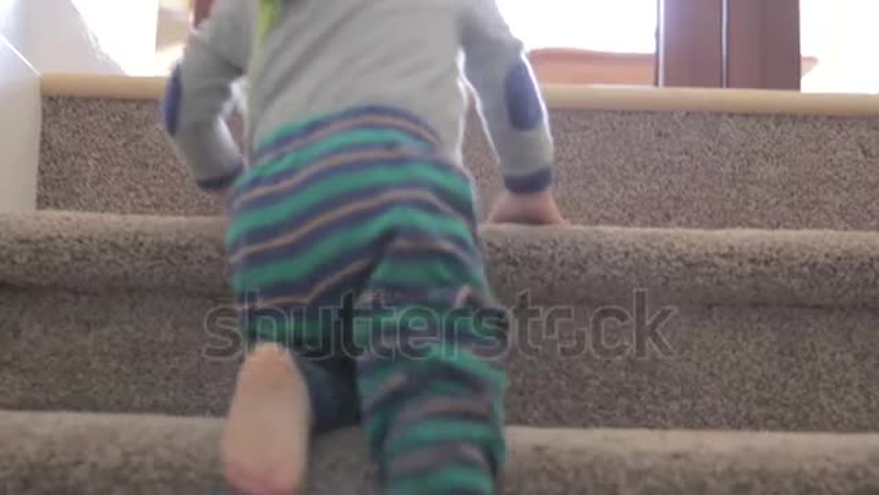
Prompt: Distance of the blue elbow patch on sleeve at pixel (523, 98) from the lens? Roughly is fine.
Response: 1.5 meters

